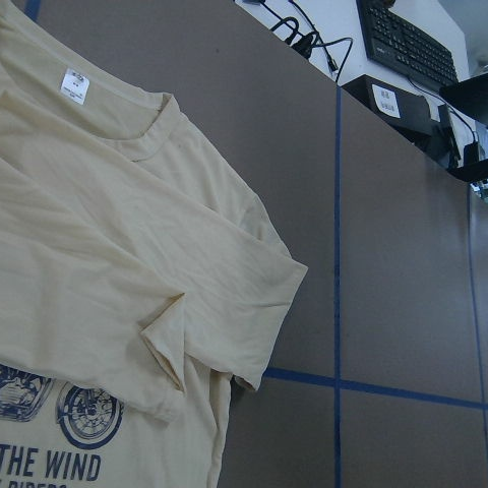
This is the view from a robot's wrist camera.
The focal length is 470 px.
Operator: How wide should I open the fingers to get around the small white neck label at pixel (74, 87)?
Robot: Looks like 2.0 cm.
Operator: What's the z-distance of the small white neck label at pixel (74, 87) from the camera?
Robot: Roughly 37.8 cm from the viewpoint.
